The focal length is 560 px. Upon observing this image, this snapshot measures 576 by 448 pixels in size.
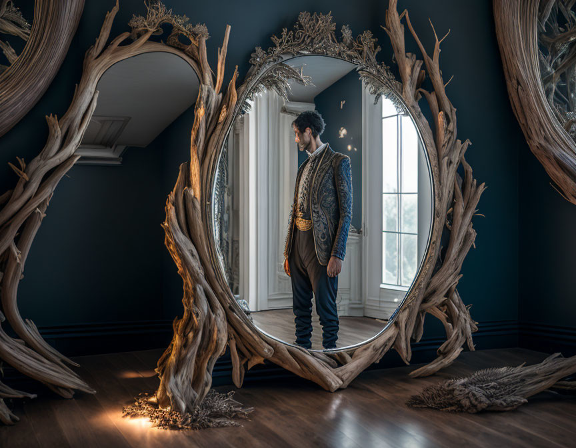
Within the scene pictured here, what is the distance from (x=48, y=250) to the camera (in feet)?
8.10

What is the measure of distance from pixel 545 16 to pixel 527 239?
1264 mm

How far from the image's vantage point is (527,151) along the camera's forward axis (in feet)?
10.9

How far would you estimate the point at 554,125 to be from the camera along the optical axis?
3.05 m

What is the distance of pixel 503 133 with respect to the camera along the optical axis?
10.9 feet

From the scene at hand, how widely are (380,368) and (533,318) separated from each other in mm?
1054

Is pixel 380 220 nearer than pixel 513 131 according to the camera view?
Yes

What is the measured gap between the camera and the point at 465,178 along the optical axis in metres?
3.08

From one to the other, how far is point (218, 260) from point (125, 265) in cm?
45

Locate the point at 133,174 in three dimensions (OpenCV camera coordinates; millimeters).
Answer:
(-705, -226, 2566)

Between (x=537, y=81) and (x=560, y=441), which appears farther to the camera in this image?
(x=537, y=81)

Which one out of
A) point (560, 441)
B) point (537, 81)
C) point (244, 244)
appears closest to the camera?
point (560, 441)

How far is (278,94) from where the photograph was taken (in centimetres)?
263

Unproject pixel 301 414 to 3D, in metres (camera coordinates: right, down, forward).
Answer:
(0.06, 0.78, 2.32)

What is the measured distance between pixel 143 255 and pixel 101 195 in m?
0.33

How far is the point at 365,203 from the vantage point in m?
2.78

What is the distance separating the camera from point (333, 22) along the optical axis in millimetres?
2850

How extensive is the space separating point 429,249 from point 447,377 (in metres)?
0.65

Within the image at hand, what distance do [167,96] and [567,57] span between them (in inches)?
87.1

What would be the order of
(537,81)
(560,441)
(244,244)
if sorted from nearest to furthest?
(560,441)
(244,244)
(537,81)

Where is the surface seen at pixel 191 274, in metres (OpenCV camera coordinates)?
(-0.42, 0.22, 2.43)

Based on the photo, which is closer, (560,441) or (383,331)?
(560,441)

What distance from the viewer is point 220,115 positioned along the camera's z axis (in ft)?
8.32
